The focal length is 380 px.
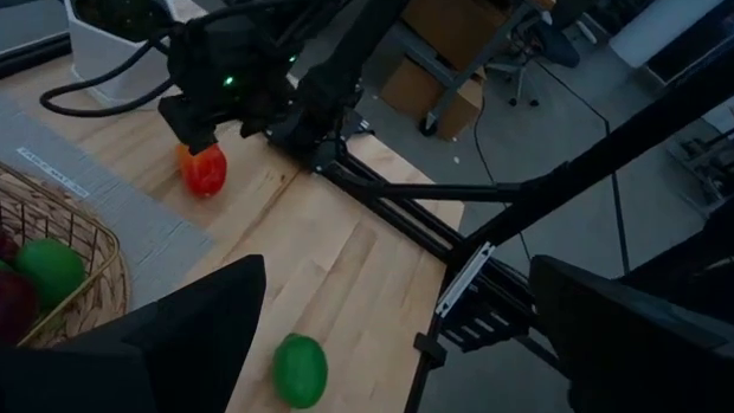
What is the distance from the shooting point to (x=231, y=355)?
8.5cm

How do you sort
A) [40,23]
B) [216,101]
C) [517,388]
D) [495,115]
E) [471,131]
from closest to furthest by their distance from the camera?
[216,101] < [40,23] < [517,388] < [471,131] < [495,115]

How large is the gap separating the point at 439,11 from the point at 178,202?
2.094 metres

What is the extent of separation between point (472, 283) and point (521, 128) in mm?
2939

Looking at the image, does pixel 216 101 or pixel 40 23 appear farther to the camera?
pixel 40 23

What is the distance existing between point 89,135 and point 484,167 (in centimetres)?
249.6

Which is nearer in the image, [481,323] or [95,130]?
[95,130]

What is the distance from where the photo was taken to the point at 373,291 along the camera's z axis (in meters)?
0.641

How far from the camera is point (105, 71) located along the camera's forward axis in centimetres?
52.9

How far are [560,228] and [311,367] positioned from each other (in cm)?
275.2

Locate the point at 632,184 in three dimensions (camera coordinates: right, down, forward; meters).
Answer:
(2.759, -0.234, 3.946)

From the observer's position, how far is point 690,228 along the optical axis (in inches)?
160.77

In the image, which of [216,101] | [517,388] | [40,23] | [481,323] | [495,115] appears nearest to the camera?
[216,101]

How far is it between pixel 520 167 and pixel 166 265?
2872 millimetres

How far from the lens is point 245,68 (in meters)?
0.369

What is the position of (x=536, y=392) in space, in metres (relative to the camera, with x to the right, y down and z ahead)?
(0.864, 0.946, 1.931)

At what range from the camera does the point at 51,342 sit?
0.393 metres

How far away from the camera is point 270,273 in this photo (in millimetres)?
566

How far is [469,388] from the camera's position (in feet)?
5.734

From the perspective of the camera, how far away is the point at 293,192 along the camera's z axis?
66.7 cm

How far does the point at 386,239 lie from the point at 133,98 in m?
0.473

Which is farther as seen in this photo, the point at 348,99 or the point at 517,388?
the point at 517,388

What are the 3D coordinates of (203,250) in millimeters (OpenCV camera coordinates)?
(-229, 61, 534)
